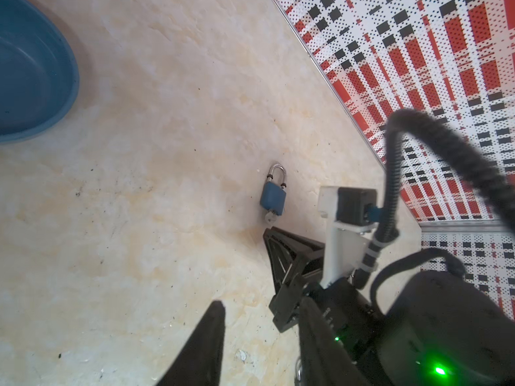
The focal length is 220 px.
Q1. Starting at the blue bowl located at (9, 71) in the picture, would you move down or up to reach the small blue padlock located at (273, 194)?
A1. down

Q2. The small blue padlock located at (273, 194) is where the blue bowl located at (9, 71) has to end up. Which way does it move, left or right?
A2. right

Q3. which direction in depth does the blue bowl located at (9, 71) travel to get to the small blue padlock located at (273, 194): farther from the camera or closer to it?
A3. farther

